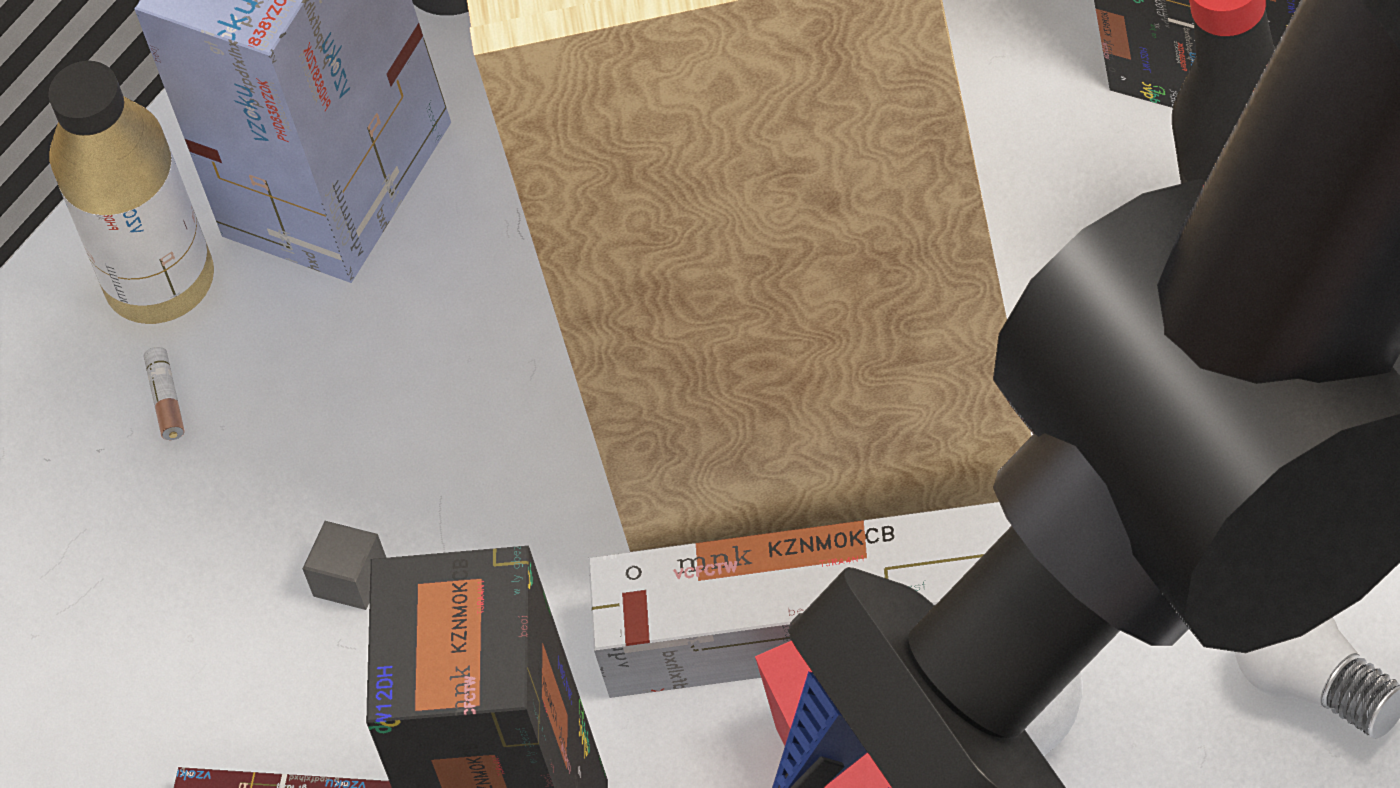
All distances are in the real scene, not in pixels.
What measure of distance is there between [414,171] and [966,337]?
356mm

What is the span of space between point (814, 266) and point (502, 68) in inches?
7.60

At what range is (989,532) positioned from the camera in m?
2.670

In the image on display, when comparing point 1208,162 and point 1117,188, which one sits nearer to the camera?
point 1208,162

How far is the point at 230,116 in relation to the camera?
108.70 inches

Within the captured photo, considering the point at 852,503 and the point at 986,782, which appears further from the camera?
the point at 852,503

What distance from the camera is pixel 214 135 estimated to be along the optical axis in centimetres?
278.4

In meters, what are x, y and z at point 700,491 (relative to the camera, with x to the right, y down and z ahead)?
(0.000, 0.040, 2.669)

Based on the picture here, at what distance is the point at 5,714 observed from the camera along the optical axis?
9.007 ft

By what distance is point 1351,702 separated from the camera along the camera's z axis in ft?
8.571

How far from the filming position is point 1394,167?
207.9cm

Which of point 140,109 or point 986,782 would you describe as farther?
point 140,109

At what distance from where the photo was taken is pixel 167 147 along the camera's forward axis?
278.0cm

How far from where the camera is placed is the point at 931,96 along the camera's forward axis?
246.5 centimetres

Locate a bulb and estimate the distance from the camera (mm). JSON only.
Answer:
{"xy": [1326, 678], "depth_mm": 2617}

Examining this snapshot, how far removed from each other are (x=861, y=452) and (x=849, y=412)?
31 millimetres

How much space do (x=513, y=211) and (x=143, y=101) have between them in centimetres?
105.8

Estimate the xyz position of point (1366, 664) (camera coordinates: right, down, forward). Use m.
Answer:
(0.271, 0.110, 2.620)

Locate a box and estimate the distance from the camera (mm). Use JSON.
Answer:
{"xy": [300, 117], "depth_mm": 2741}
